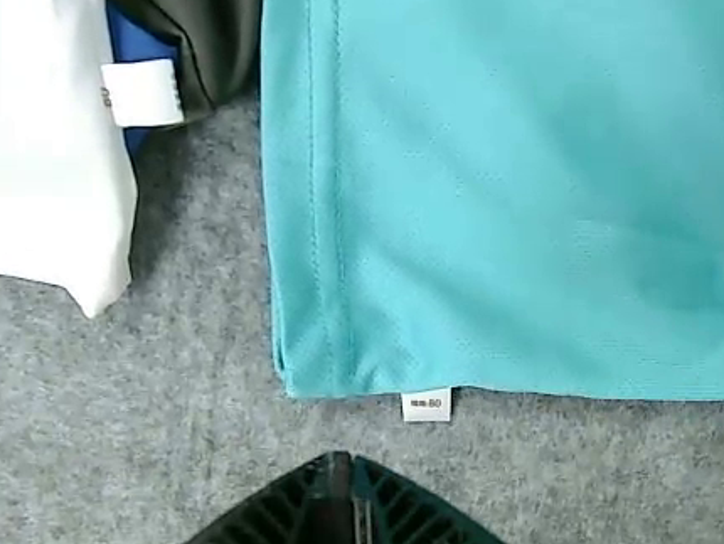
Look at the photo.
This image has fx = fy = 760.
**Question:** For my lab report, what is the width of the small white tag near [142, 96]?
A) 1.6 cm
B) 3.4 cm
**Answer:** A

**Question:** What's the depth to the small white tag near [142, 96]?
A) 38.3 cm
B) 8.1 cm
C) 3.7 cm
D) 17.6 cm
**Answer:** D

**Question:** Could you tell me how far apart the small white tag near [142, 96] and the teal cloth near [564, 174] really are?
A) 10.8 cm
B) 16.6 cm
**Answer:** A

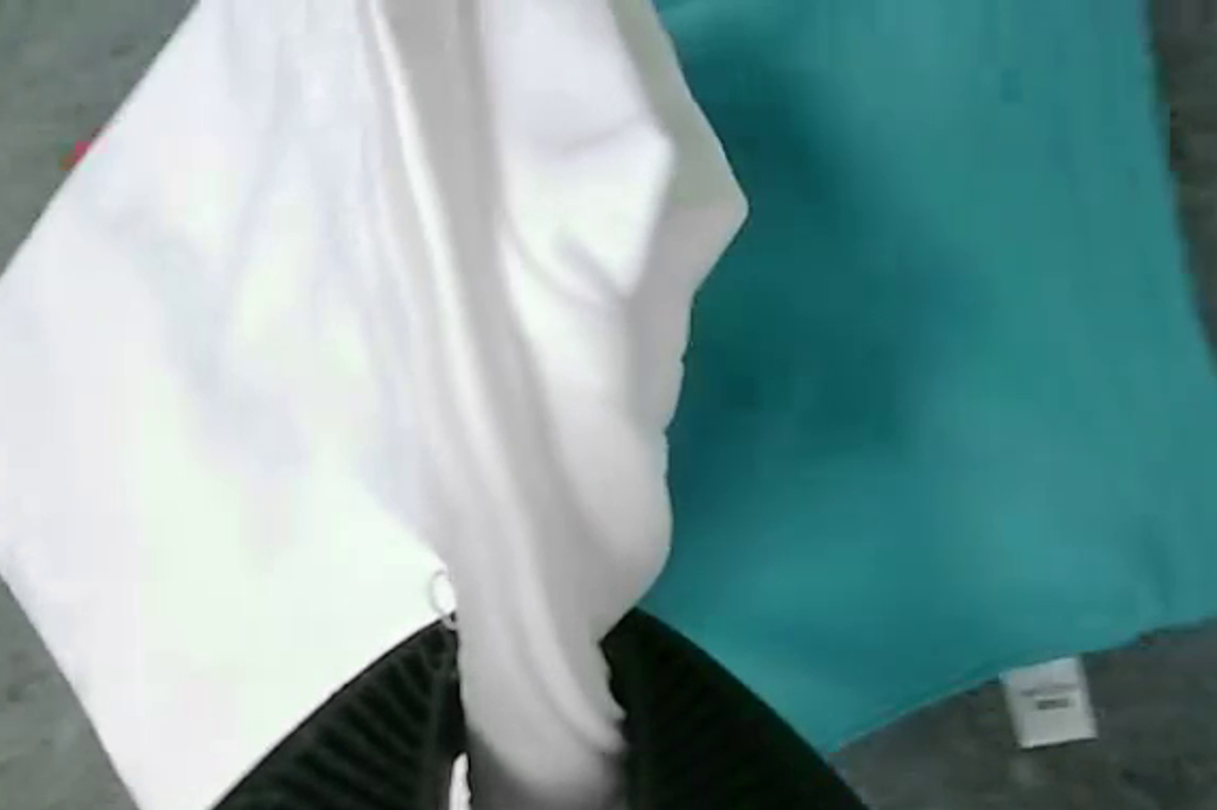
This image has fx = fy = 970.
**Question:** For my lab report, what is the width of the label tag?
A) 3.7 cm
B) 1.7 cm
**Answer:** B

**Question:** What's the depth to the label tag?
A) 21.1 cm
B) 45.1 cm
**Answer:** A

